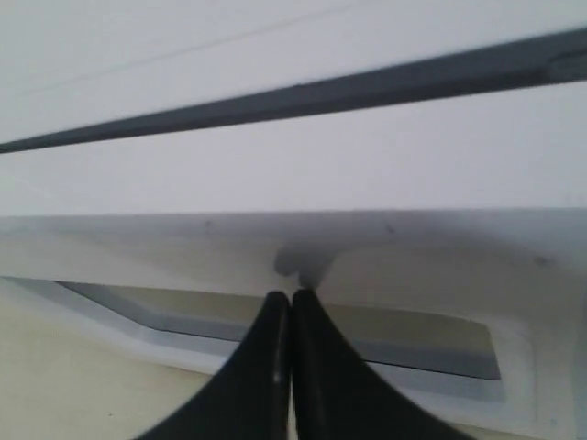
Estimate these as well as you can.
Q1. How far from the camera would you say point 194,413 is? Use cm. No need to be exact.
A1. 7cm

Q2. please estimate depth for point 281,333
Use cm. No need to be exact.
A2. 9cm

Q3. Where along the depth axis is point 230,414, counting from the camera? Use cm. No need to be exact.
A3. 6cm

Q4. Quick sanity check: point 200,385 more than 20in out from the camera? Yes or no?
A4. No

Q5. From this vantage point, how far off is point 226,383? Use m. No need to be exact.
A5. 0.07m

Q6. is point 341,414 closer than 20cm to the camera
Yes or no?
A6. Yes

